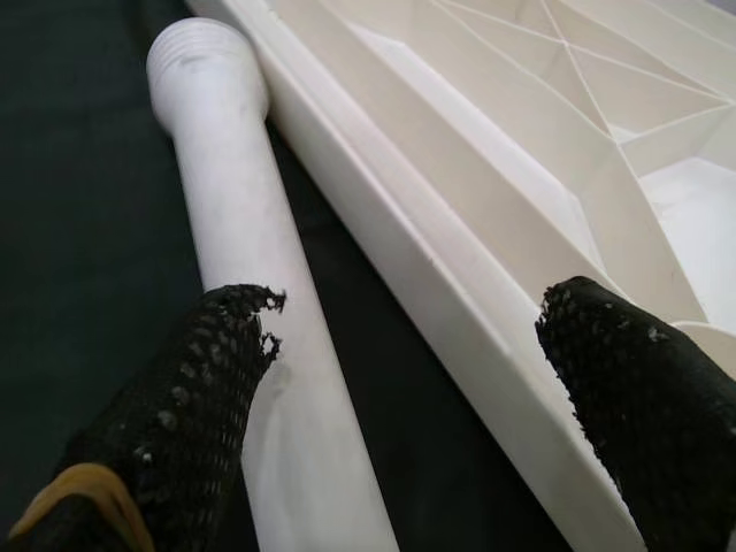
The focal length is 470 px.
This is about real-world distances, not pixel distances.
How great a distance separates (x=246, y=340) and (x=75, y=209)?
0.136m

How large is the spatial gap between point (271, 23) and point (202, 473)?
195 mm

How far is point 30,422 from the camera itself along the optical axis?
132mm

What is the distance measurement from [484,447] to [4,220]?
188 mm

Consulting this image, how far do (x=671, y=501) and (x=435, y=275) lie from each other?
7.7 cm

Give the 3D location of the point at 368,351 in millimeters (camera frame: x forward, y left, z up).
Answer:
(163, 0, -29)

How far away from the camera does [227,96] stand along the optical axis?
6.67 inches

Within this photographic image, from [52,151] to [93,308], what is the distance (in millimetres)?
87

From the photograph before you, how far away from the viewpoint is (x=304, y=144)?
0.620 ft

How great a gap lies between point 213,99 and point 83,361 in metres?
0.099

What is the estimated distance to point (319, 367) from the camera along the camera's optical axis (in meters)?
0.126

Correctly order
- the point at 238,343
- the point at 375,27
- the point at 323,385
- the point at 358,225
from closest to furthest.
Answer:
the point at 238,343 → the point at 323,385 → the point at 358,225 → the point at 375,27

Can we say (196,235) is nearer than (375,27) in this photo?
Yes

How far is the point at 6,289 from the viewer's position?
0.154 meters

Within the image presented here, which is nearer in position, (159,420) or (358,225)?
(159,420)

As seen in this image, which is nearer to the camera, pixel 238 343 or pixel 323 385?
pixel 238 343

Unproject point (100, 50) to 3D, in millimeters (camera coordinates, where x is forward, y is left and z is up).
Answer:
(252, 145, 119)

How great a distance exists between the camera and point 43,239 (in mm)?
169

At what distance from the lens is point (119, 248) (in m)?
0.173

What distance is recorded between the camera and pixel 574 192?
21.9 centimetres

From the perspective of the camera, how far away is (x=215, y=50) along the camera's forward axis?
0.179 m

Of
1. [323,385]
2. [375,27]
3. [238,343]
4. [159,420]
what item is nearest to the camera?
[159,420]

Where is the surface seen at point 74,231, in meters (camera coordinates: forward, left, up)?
(0.174, 0.110, 0.014)
